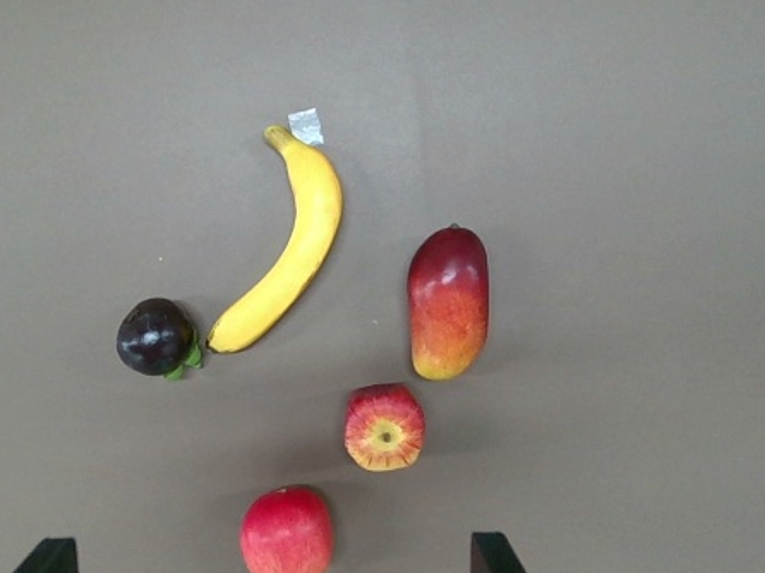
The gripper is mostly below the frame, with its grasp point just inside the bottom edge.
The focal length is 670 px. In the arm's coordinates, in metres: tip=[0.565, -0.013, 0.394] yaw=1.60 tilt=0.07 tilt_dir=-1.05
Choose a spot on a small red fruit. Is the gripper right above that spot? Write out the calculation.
Small red fruit: pixel (287, 536)
Going straight down, the gripper lands at: (338, 315)
Gap right in the picture ≈ -0.041 m
Gap up in the picture ≈ -0.166 m
Picture right, in the arm's axes = (cos(yaw), sin(yaw)) = (cos(1.60), sin(1.60)) = (-0.029, 1.000)
Picture up, in the arm's axes = (-sin(yaw), cos(yaw)) = (-1.000, -0.029)
Move = gap right × picture right + gap up × picture up = -0.041 × (-0.029, 1.000) + (-0.166) × (-1.000, -0.029) = (0.167, -0.036) m
Goal = tip + move = (0.565, -0.013) + (0.167, -0.036) = (0.732, -0.049) m
Length of the move = √(0.167² + (-0.036)²) = 0.171 m
Lined up (within 0.02 m)? 0.171 ≥ 0.02, so no
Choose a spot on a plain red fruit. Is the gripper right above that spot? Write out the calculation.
Plain red fruit: pixel (446, 275)
Going straight down, the gripper lands at: (338, 315)
Gap right in the picture ≈ 0.083 m
Gap up in the picture ≈ 0.038 m
Picture right, in the arm's axes = (cos(yaw), sin(yaw)) = (cos(1.60), sin(1.60)) = (-0.029, 1.000)
Picture up, in the arm's axes = (-sin(yaw), cos(yaw)) = (-1.000, -0.029)
Move = gap right × picture right + gap up × picture up = 0.083 × (-0.029, 1.000) + 0.038 × (-1.000, -0.029) = (-0.040, 0.082) m
Goal = tip + move = (0.565, -0.013) + (-0.040, 0.082) = (0.525, 0.069) m
Length of the move = √((-0.040)² + 0.082²) = 0.091 m
Lined up (within 0.02 m)? 0.091 ≥ 0.02, so no
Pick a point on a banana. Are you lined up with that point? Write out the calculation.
Banana: pixel (252, 316)
Going straight down, the gripper lands at: (338, 315)
Gap right in the picture ≈ -0.067 m
Gap up in the picture ≈ 0.006 m
Picture right, in the arm's axes = (cos(yaw), sin(yaw)) = (cos(1.60), sin(1.60)) = (-0.029, 1.000)
Picture up, in the arm's axes = (-sin(yaw), cos(yaw)) = (-1.000, -0.029)
Move = gap right × picture right + gap up × picture up = -0.067 × (-0.029, 1.000) + 0.006 × (-1.000, -0.029) = (-0.004, -0.067) m
Goal = tip + move = (0.565, -0.013) + (-0.004, -0.067) = (0.561, -0.080) m
Length of the move = √((-0.004)² + (-0.067)²) = 0.067 m
Lined up (within 0.02 m)? 0.067 ≥ 0.02, so no
